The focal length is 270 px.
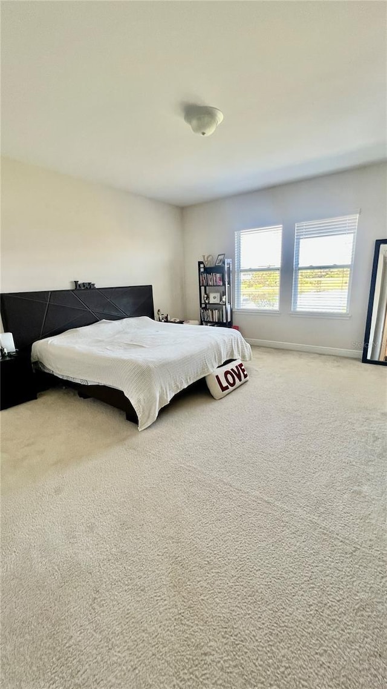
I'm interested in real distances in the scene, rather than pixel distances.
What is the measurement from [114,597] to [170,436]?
3.74 ft

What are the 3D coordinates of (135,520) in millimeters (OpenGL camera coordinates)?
(-306, -925, -1435)

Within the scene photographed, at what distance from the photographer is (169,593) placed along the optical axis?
1.10m

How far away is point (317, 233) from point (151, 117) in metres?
2.77

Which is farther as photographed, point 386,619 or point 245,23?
point 245,23

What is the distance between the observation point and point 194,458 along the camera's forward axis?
1921 mm

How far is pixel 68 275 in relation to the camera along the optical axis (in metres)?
3.62

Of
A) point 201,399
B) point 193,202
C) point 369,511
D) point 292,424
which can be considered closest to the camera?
point 369,511

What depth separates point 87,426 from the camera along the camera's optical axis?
7.84 ft

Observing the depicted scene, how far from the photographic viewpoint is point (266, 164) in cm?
333

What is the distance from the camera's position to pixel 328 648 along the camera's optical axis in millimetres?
911

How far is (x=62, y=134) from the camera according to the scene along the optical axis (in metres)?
2.50

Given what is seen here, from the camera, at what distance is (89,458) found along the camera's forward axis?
196 centimetres

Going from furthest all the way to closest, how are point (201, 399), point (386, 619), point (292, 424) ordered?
point (201, 399)
point (292, 424)
point (386, 619)

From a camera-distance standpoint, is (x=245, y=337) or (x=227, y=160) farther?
(x=245, y=337)

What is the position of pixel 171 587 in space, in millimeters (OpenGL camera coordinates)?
(-90, -990, -1114)

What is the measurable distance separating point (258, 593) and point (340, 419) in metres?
1.64

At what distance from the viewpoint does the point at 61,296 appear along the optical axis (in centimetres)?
351

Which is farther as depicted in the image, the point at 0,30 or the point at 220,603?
the point at 0,30

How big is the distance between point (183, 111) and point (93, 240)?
215 cm

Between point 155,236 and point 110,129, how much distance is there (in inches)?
93.1

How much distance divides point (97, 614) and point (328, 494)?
1263 millimetres

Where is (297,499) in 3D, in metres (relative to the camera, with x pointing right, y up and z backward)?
(0.58, -0.87, -1.53)
